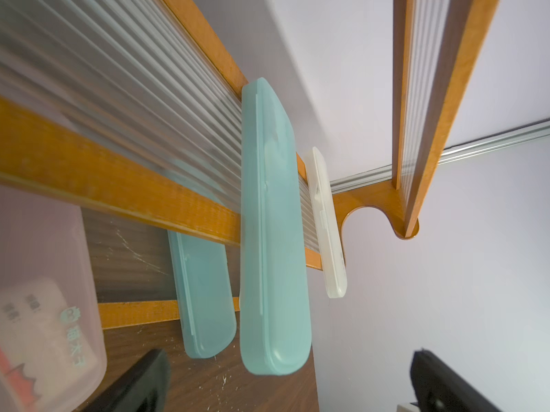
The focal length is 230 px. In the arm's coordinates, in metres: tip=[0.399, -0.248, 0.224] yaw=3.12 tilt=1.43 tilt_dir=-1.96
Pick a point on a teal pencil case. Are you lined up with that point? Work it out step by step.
Teal pencil case: pixel (275, 315)
Spot straight below the gripper: (54, 381)
Offset right in the picture ≈ 0.022 m
Offset up in the picture ≈ 0.025 m
Picture right, in the arm's axes = (cos(yaw), sin(yaw)) = (cos(3.12), sin(3.12)) = (-1.000, 0.022)
Picture up, in the arm's axes = (-sin(yaw), cos(yaw)) = (-0.022, -1.000)
Move = offset right * picture right + offset up * picture up = 0.022 * (-1.000, 0.022) + 0.025 * (-0.022, -1.000) = (-0.023, -0.025) m
Target = tip + move = (0.399, -0.248) + (-0.023, -0.025) = (0.376, -0.273) m
Length of the move = sqrt((-0.023)^2 + (-0.025)^2) = 0.034 m
Lined up (within 0.02 m)? 0.034 >= 0.02, so no
